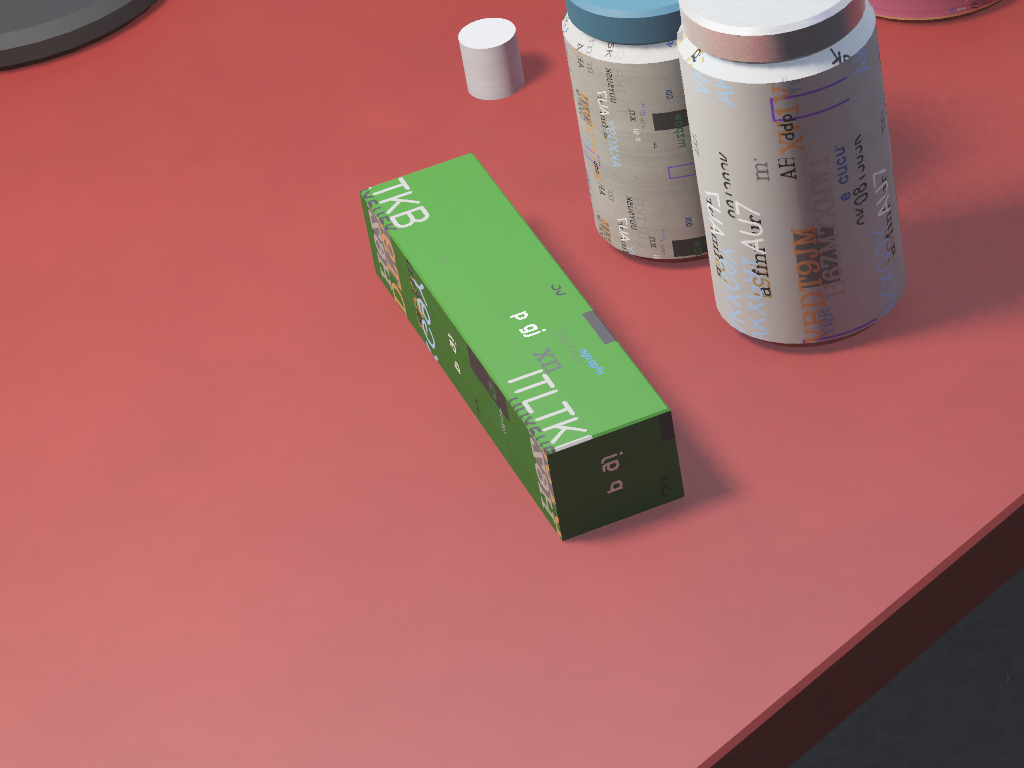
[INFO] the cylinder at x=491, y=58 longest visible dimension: 0.03m
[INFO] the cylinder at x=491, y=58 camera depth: 1.71m
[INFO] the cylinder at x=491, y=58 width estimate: 0.02m
